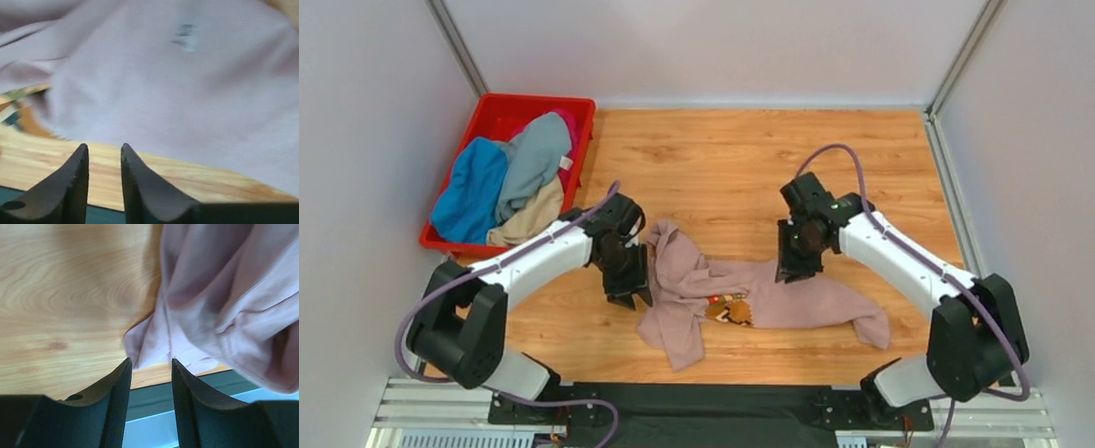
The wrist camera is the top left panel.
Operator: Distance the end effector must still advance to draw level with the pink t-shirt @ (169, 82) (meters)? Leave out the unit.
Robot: 0.074
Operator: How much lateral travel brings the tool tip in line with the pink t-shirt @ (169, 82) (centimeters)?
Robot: right by 4.8
